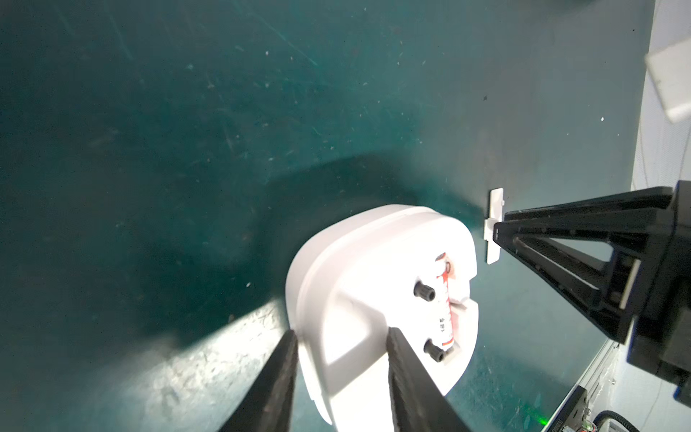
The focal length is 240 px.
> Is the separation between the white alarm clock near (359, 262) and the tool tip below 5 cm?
yes
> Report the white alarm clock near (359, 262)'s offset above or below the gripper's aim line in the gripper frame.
3.4 cm up
